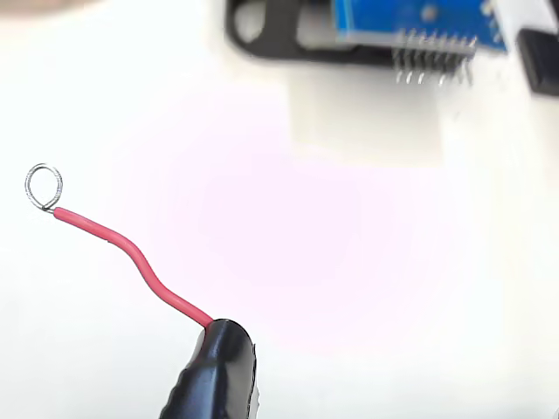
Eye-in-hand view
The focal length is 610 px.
Measure how far the spot at pixel 163,331 and the spot at pixel 473,129 are from each other. Answer in cm. Tell me briefly.
Answer: About 20.6 centimeters apart.
Find the distance between the spot at pixel 429,111 and the camera. Answer in cm. Tell me briefly.
Answer: Looks like 33.9 centimeters.
distance camera the spot at pixel 163,331
Answer in cm. Tell me briefly.
Answer: 26.5 centimeters.
